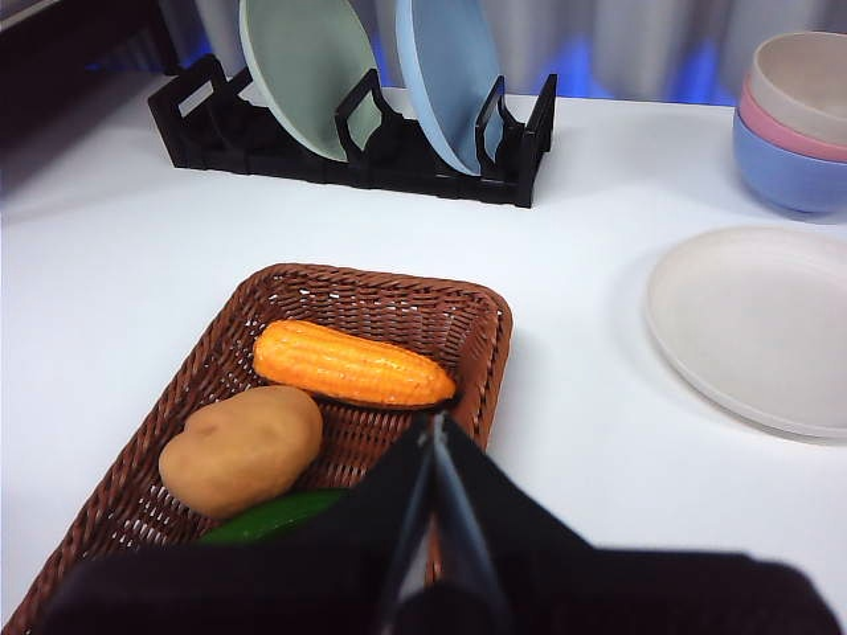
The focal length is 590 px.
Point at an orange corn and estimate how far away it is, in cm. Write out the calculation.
Position in the image: (350, 367)
Endpoints: (254, 343), (454, 395)
Size in the image = √((454 - 254)² + (395 - 343)²) = 207 px
Physical size ≈ 13.4 cm
Depth = focal length · physical size / size in the image = 590 · 13.4 / 207 = 38.2 cm
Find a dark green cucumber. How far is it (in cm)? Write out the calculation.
Position in the image: (271, 517)
Endpoints: (266, 501), (278, 531)
Size in the image = √((278 - 266)² + (531 - 501)²) = 32 px
Physical size ≈ 1.7 cm
Depth = focal length · physical size / size in the image = 590 · 1.7 / 32 = 31.3 cm
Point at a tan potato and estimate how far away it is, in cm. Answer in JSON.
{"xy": [240, 447], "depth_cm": 31.5}
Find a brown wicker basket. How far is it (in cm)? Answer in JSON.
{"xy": [384, 299], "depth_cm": 42.0}
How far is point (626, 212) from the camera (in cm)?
56.0
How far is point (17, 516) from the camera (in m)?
0.377
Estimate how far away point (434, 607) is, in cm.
10.0
